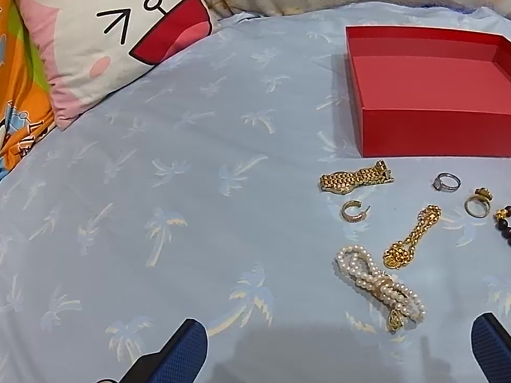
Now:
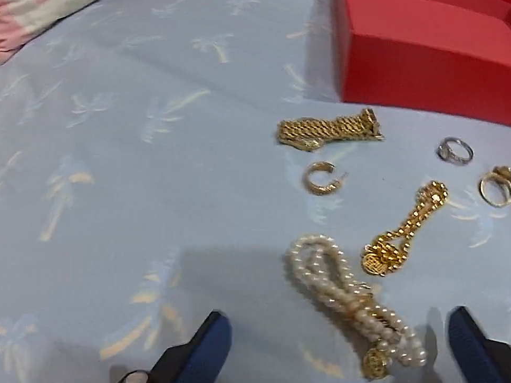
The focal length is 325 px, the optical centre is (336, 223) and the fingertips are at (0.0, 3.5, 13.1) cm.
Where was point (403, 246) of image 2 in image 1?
[410, 249]
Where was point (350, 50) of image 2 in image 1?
[364, 119]
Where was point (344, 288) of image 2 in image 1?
[371, 275]
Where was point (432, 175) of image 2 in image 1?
[429, 201]
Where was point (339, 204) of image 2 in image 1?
[366, 227]
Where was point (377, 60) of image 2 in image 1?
[384, 125]
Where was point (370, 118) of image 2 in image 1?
[382, 167]
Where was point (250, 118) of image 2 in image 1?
[298, 175]
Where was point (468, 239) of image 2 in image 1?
[456, 241]
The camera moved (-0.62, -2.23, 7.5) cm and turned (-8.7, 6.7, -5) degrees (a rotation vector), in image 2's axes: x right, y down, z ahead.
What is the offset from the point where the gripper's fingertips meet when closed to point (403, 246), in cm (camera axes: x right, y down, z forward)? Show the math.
In image 1: (410, 249)
Lens distortion: small
With the camera's turn undone = (410, 249) rotated by (8.7, -6.7, 5) degrees = (370, 204)
Parallax in y = 204 - 246 = -42 px
Pixels from centre = 204 - 223 = -19 px
Depth = (focal length * move down - pixels from centre * move ahead) / parallax = (325 * (-2.23) - (-19) * 7.5) / (-42) = (-724.75 - (-142.5)) / (-42) = -582.25 / (-42) = 13.9 cm
Right of the camera = (x - centre x) * depth / focal length = (403 - 336) * 13.9 / 325 = 2.9 cm
Down from the camera = (y - centre y) * depth / focal length = (246 - 223) * 13.9 / 325 = 1.0 cm
Offset = (right, down, depth) - fingertips = (2.9, 1.0, 13.9) - (0.0, 3.5, 13.1) = (2.9, -2.5, 0.8) cm
Between the fingers? no
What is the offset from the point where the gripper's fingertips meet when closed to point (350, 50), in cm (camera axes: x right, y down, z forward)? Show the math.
In image 1: (364, 119)
Lens distortion: too large to triangulate
Depth ~ 15.9 cm
Right of the camera ~ 0.8 cm
Down from the camera ~ -9.4 cm
Offset = (right, down, depth) - fingertips = (0.8, -9.4, 15.9) - (0.0, 3.5, 13.1) = (0.8, -12.9, 2.8) cm
Between the fingers? no
